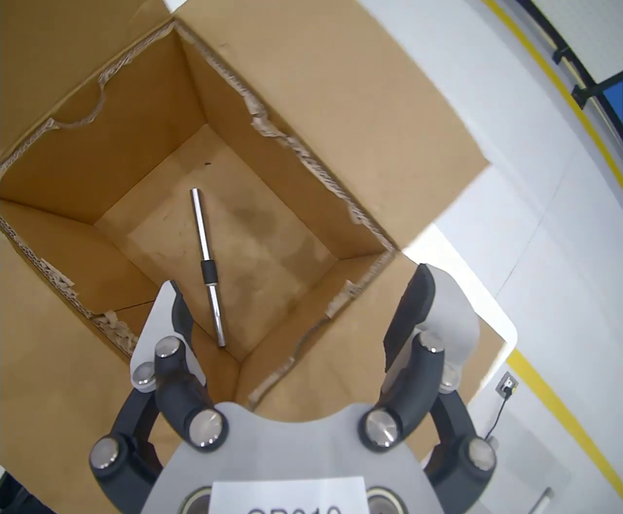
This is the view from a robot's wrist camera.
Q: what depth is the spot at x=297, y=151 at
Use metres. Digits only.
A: 0.215
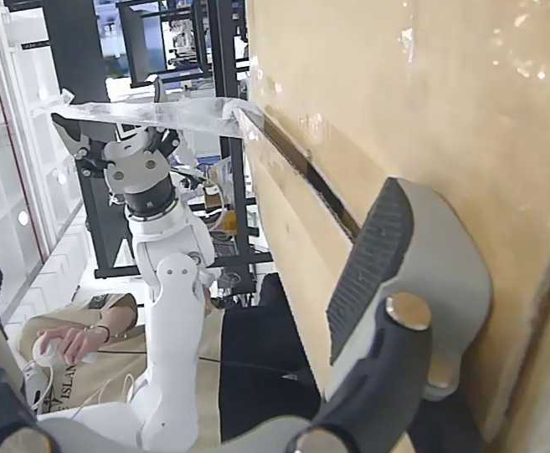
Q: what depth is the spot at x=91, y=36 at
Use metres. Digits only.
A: 0.842
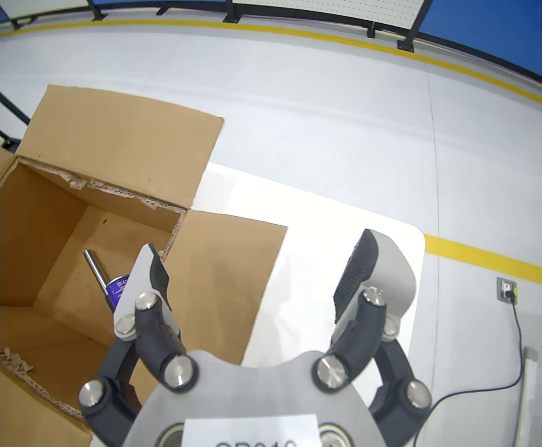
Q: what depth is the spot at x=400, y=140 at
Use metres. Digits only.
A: 1.215
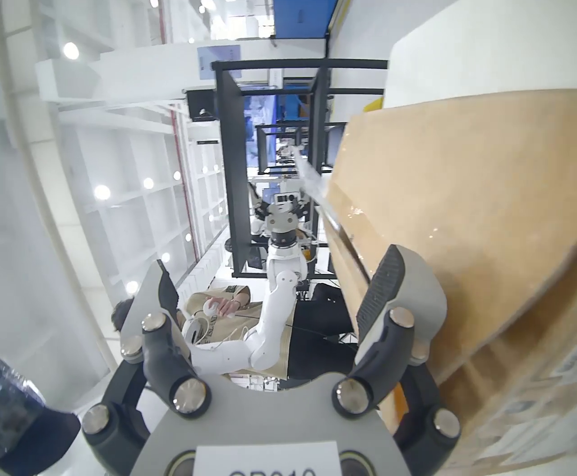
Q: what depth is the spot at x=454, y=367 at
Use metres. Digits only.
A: 0.088
